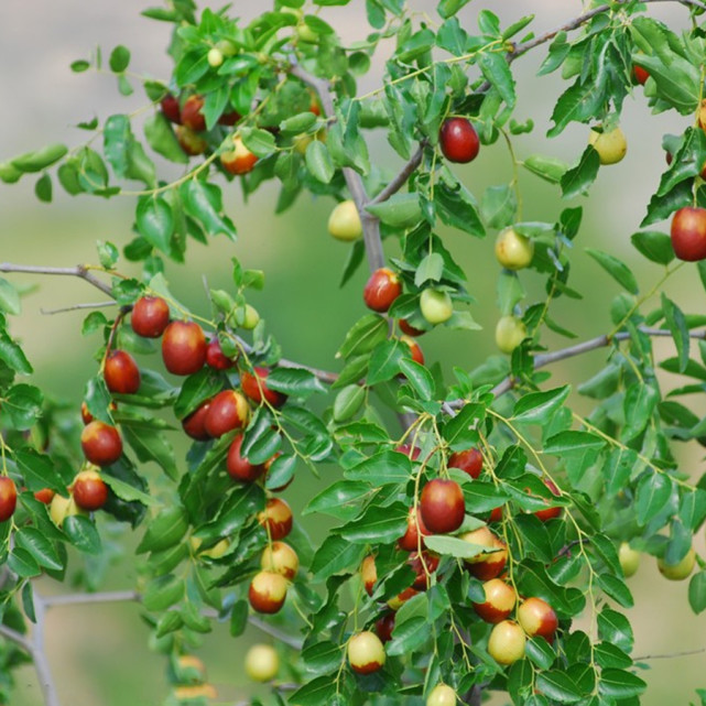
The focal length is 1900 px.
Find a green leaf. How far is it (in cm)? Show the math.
Position in the image: (540, 405)
Edges: (513, 417), (569, 391)
Size in pixels = sqrt((569 - 513)^2 + (417 - 391)^2) = 62 px
True size ≈ 3.1 cm
Depth = focal length * true size / size in pixels = 1900 * 3.1 / 62 = 95.0 cm
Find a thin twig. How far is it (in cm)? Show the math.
Position in the image: (77, 307)
Edges: (40, 311), (117, 302)
Size in pixels = sqrt((117 - 40)^2 + (311 - 302)^2) = 78 px
True size ≈ 4.2 cm
Depth = focal length * true size / size in pixels = 1900 * 4.2 / 78 = 102.3 cm
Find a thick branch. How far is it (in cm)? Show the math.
Position in the image: (350, 177)
Edges: (297, 65), (383, 265)
Size in pixels = sqrt((383 - 297)^2 + (265 - 65)^2) = 218 px
True size ≈ 13.0 cm
Depth = focal length * true size / size in pixels = 1900 * 13.0 / 218 = 113.3 cm
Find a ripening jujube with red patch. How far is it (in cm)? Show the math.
Position in the image: (183, 348)
Edges: (183, 322), (184, 375)
Size in pixels = sqrt((184 - 183)^2 + (375 - 322)^2) = 53 px
True size ≈ 2.8 cm
Depth = focal length * true size / size in pixels = 1900 * 2.8 / 53 = 100.4 cm
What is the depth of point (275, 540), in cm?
105.1
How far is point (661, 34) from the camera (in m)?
0.923
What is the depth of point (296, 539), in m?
1.077
